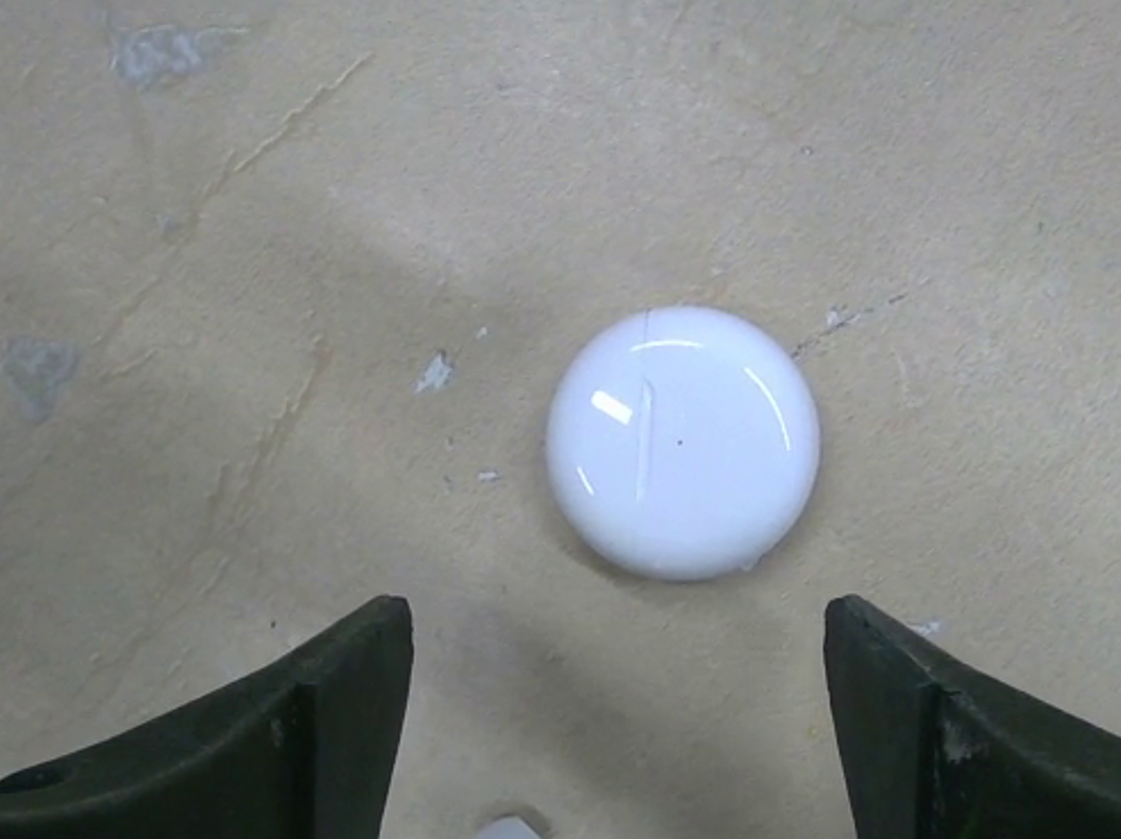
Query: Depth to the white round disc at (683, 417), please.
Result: Estimated at 6.1 inches.
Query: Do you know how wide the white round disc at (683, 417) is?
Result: Something like 1.9 inches.
